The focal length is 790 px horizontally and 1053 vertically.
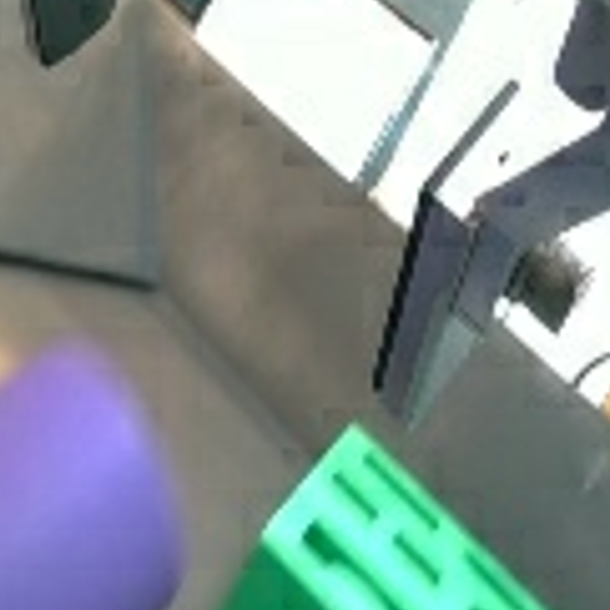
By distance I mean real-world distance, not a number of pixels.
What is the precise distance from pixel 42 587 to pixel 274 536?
7.35 inches

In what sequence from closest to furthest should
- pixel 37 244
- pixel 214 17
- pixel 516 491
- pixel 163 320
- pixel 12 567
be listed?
pixel 12 567
pixel 37 244
pixel 516 491
pixel 163 320
pixel 214 17

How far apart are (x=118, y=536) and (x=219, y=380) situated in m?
0.445

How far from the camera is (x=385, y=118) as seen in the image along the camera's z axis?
98.05 inches

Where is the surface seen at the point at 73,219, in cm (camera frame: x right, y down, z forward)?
(-16.2, -4.5, 53.4)

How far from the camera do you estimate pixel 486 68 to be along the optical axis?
2671 millimetres

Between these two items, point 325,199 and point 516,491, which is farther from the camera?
point 325,199

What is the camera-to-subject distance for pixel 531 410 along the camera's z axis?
570mm

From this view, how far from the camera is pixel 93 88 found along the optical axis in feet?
1.914

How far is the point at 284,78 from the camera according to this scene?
8.330 ft

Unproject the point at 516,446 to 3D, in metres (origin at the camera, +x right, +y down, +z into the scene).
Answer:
(0.143, 0.073, 0.566)

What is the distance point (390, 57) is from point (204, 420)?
2.085m

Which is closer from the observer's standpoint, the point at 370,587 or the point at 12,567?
the point at 12,567

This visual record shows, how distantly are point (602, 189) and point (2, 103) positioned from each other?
452 mm

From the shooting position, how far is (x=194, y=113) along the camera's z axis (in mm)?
656

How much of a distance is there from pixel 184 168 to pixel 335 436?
0.208 m

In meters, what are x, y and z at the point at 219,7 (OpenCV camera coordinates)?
(-0.286, -0.733, 2.587)

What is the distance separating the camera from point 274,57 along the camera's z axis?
8.355ft

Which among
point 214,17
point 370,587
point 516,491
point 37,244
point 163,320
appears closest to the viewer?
point 370,587

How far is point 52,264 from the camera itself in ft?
1.685

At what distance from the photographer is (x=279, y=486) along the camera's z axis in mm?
510

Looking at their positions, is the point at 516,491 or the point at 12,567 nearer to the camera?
the point at 12,567

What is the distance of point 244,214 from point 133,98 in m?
0.119
